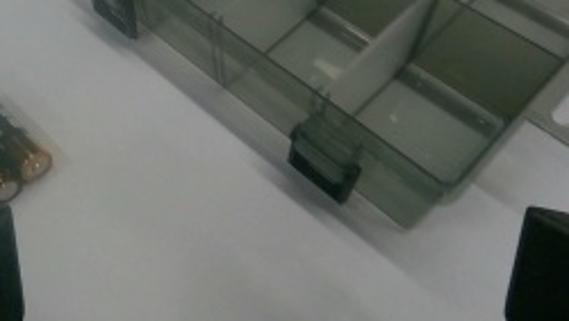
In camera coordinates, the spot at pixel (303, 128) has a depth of 17.0 cm.
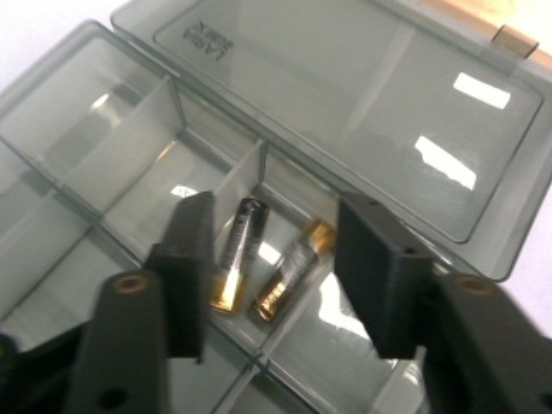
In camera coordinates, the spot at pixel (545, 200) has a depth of 18.8 cm.
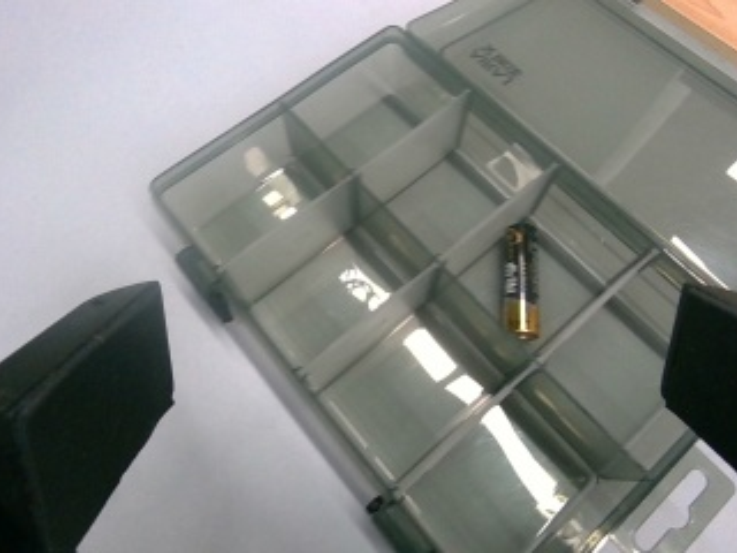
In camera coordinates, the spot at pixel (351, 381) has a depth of 20.4 cm.
